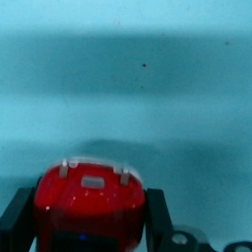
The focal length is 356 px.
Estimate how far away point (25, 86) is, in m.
0.166
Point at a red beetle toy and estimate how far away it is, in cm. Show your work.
Location: (88, 228)
Edges: (36, 229), (142, 230)
Size in pixels = √((142 - 36)² + (230 - 229)²) = 106 px
True size ≈ 3.9 cm
Depth = focal length × true size / size in pixels = 356 × 3.9 / 106 = 13.1 cm
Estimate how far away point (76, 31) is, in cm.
16.2
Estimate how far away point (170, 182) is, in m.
0.177
